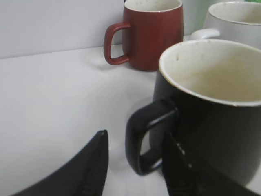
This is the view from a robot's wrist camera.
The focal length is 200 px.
<question>How much should the claw move across and up or down to aim at the handle located at x=140, y=137?</question>
<answer>Right 4 mm and up 5 mm</answer>
